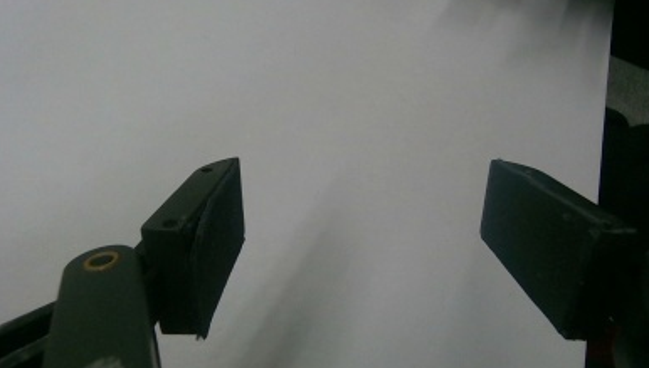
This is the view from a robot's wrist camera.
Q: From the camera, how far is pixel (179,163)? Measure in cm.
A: 17.9 cm
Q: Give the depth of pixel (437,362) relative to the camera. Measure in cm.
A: 14.4 cm
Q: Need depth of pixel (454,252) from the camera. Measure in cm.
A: 17.1 cm
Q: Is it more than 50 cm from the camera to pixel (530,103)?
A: no
